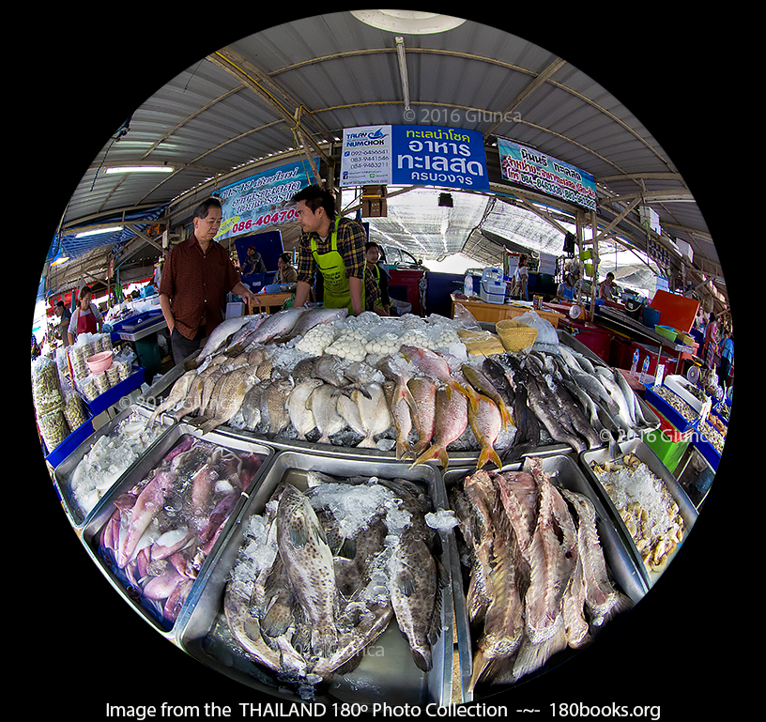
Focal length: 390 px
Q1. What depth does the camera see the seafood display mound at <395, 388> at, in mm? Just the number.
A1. 1753

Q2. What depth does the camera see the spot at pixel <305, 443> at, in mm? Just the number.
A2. 1737

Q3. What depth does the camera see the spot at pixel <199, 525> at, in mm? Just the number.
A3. 1681

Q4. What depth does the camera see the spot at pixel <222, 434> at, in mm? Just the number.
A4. 1777

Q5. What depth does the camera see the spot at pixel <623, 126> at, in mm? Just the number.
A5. 1634

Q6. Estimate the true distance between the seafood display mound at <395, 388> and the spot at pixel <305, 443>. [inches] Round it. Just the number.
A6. 19

